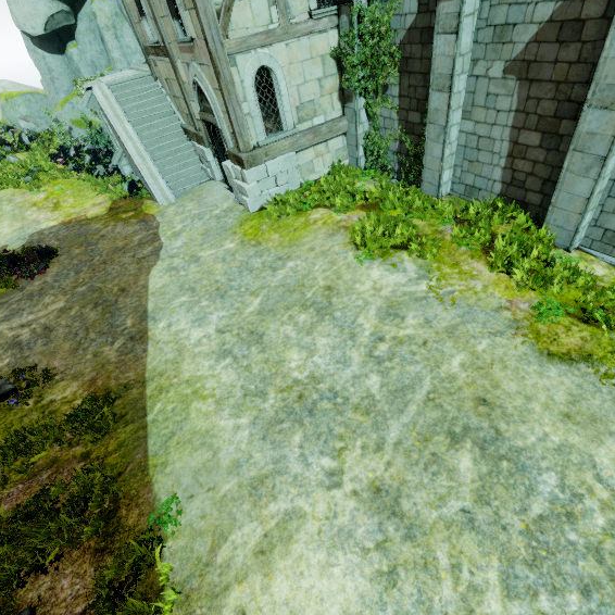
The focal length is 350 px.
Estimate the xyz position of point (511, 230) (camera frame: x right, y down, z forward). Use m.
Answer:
(4.77, -1.80, 7.91)

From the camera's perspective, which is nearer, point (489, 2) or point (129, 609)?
point (129, 609)

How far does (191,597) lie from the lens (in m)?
4.47

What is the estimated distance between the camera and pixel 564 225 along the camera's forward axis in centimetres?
729

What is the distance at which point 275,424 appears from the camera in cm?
602

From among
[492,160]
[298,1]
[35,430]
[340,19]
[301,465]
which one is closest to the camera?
[301,465]

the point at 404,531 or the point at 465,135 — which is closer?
the point at 404,531

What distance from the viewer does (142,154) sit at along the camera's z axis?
14.3 metres

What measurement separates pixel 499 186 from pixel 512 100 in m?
1.92

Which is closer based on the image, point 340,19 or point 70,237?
point 340,19

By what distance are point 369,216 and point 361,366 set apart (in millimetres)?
4799

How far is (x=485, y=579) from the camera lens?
148 inches

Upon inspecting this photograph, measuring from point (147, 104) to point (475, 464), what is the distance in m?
17.6

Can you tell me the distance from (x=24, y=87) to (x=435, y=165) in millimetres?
78192

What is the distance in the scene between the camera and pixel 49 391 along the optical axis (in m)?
7.75

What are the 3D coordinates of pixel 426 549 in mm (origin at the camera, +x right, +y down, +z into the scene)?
(1405, 2830, 4074)

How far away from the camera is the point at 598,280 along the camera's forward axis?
6.52 metres

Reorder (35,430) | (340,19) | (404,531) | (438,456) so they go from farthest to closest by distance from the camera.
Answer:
(340,19), (35,430), (438,456), (404,531)

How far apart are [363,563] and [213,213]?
1135 centimetres

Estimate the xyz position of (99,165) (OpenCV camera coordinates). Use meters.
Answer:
(-10.23, -7.03, 17.48)

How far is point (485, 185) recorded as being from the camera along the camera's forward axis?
8984 millimetres

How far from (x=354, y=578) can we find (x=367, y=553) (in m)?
0.29

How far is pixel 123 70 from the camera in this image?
18486 mm
